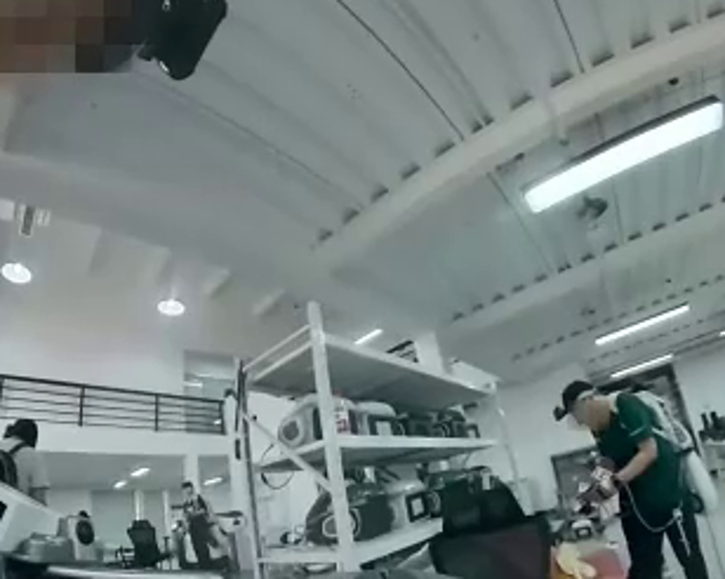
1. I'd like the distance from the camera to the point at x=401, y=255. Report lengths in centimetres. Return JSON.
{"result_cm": 293}
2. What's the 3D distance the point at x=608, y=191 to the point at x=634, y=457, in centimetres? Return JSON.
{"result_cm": 198}
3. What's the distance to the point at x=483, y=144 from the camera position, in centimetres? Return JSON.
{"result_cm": 192}
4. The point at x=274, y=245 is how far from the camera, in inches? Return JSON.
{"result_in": 96}
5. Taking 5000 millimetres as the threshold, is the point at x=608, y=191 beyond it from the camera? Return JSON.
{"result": false}
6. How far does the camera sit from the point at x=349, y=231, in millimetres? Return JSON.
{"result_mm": 2464}
